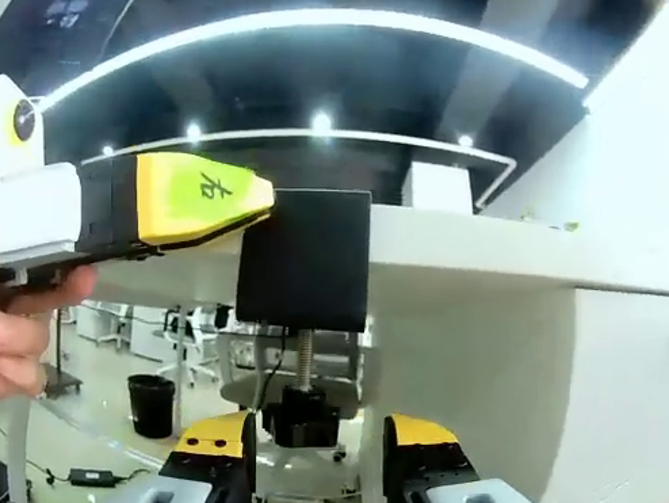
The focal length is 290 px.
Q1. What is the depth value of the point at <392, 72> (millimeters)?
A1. I'd estimate 2345 mm.

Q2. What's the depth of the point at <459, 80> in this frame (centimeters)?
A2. It's about 228.1 cm away.

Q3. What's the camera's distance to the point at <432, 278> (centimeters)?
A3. I'd estimate 12.7 cm.

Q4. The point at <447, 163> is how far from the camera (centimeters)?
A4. Depth: 339.3 cm.

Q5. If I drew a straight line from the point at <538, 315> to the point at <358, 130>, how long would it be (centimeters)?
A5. I'd say 341.5 cm.

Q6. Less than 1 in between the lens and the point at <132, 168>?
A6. no

